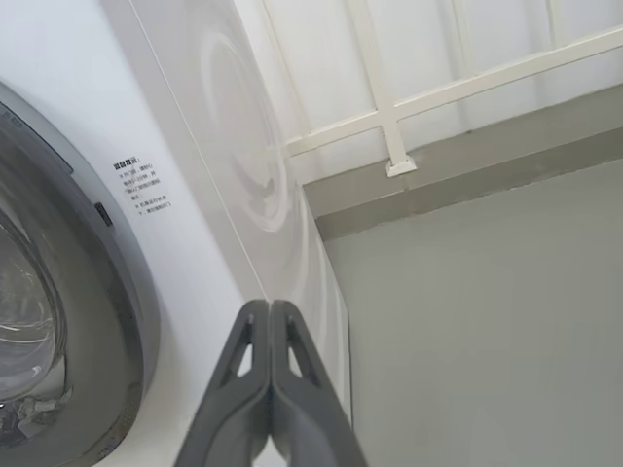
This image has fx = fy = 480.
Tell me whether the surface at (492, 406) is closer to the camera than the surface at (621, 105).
yes
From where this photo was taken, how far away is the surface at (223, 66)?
I'd estimate 509 mm.
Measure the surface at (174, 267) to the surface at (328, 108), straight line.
roughly 853 mm
